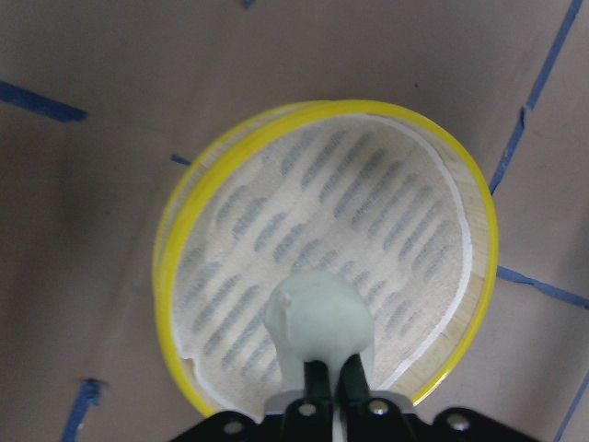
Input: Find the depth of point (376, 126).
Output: Depth: 10.4 inches.
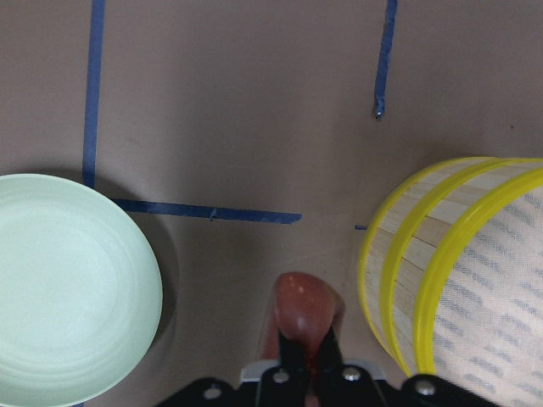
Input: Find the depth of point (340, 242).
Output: Depth: 14.6 inches.
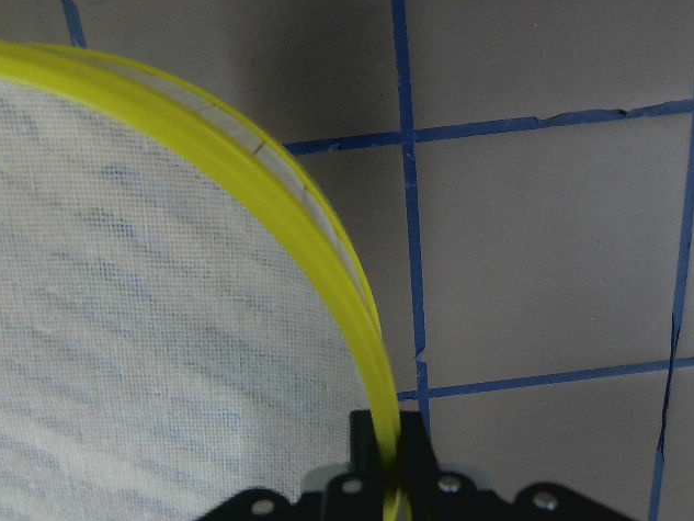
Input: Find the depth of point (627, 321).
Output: Depth: 18.4 inches.
